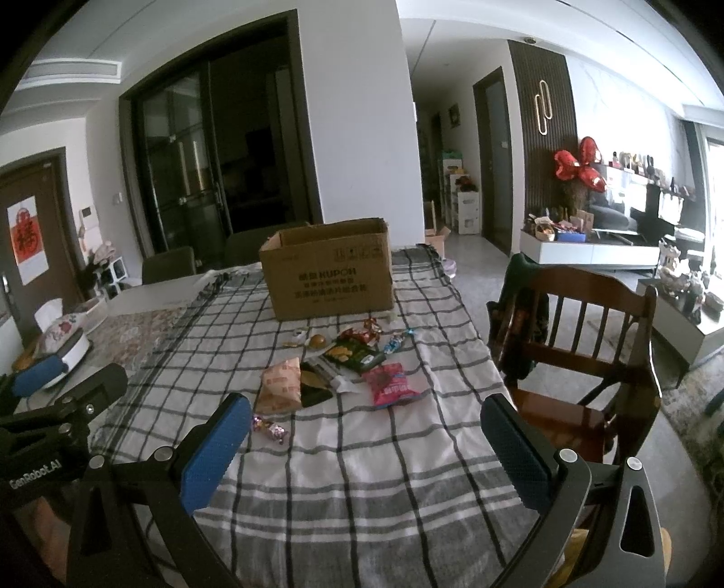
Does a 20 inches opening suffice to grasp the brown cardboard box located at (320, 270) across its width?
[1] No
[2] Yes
2
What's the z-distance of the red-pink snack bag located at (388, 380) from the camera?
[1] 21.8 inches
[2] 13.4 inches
2
